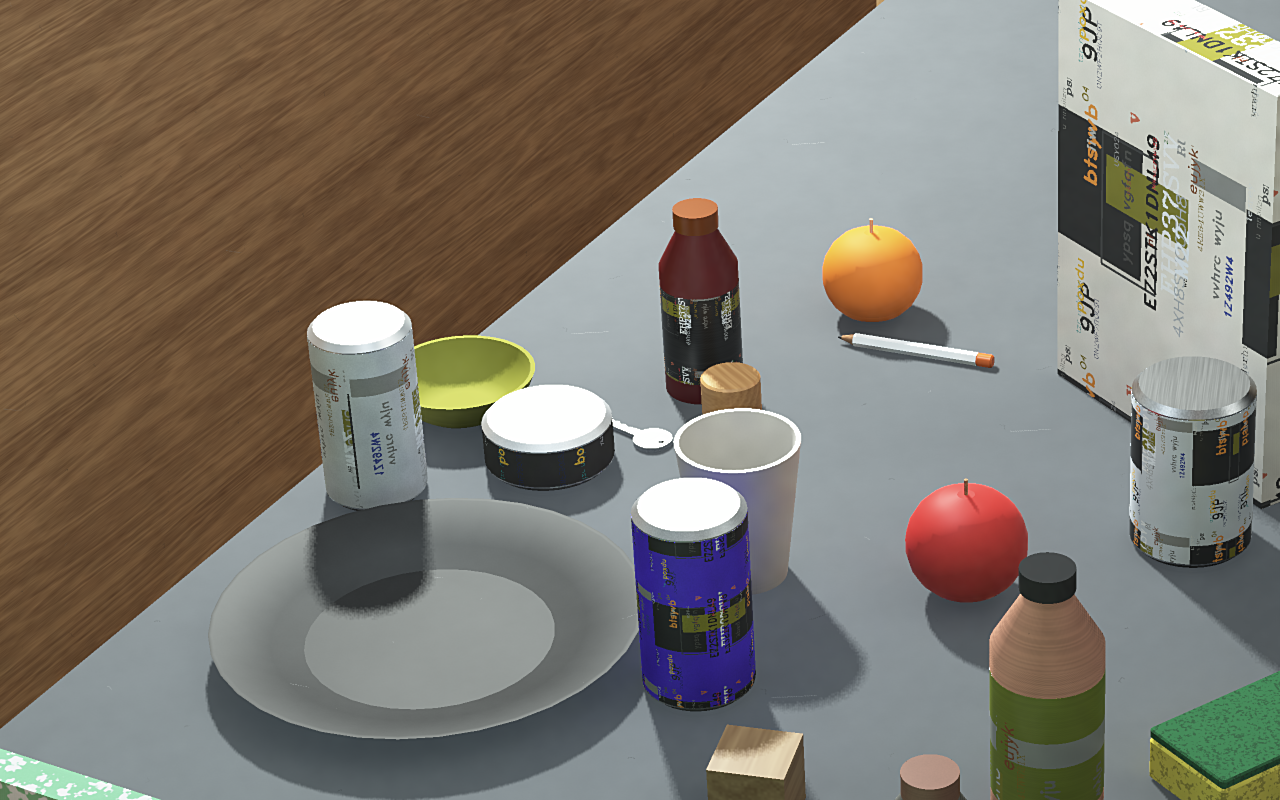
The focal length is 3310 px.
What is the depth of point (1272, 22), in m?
2.708
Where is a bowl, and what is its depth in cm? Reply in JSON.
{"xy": [468, 377], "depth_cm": 224.8}
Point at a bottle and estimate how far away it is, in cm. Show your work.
Location: (698, 299)
Opposite edges: (694, 198), (703, 370)
Apparent span = √((703 - 694)² + (370 - 198)²) = 172 px
Actual span ≈ 11.5 cm
Distance = focal length × actual span / apparent span = 3310 × 11.5 / 172 = 221.3 cm
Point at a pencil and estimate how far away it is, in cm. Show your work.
Location: (920, 350)
Opposite edges: (838, 337), (994, 361)
Apparent span = √((994 - 838)² + (361 - 337)²) = 158 px
Actual span ≈ 11.2 cm
Distance = focal length × actual span / apparent span = 3310 × 11.2 / 158 = 234.6 cm
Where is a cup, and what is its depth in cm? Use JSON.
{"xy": [752, 471], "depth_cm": 195.0}
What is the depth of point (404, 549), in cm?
205.6
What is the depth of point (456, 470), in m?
2.156
